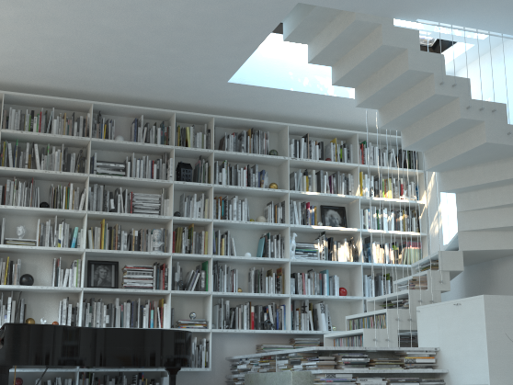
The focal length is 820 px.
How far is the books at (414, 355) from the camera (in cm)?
668.7
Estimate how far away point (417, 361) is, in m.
6.663
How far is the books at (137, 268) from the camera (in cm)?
808.7
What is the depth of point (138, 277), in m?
8.059
